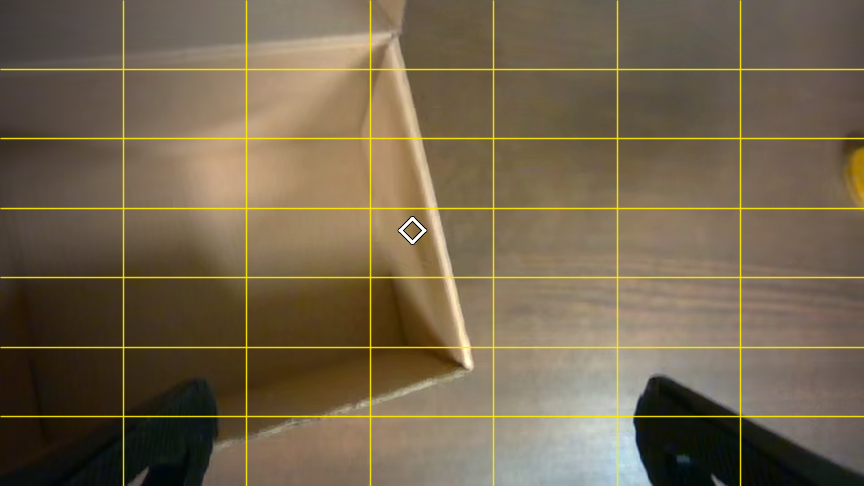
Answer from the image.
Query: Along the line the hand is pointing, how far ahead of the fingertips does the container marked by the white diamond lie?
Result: 11.1 centimetres from the fingertips.
